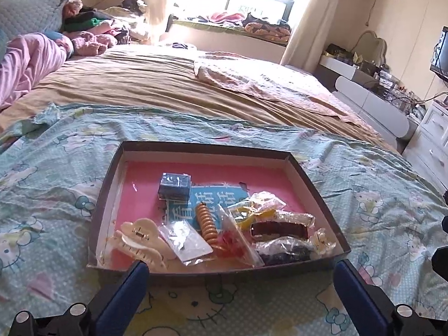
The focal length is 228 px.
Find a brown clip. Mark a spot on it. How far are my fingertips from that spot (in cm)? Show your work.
Where the fingertips would meet: at (239, 260), depth ≈ 13.1 cm
Brown clip: at (279, 231), depth ≈ 26.2 cm
Forward = object depth - fingertip depth = 26.2 - 13.1 = 13.1 cm
Right of the fingertips ≈ 4.6 cm
Down from the fingertips ≈ 0.0 cm
Total distance = sqrt(forward^2 + right^2 + down^2) = sqrt(13.1^2 + 4.6^2 + 0.0^2) = 13.9 cm
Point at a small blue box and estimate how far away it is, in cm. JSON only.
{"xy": [174, 185], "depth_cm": 29.0}
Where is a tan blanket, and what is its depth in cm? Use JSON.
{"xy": [203, 87], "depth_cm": 71.6}
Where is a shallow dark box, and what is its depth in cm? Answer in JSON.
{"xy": [203, 149], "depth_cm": 37.1}
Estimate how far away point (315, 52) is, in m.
2.285
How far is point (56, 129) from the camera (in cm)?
36.3
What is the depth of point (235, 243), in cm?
23.8
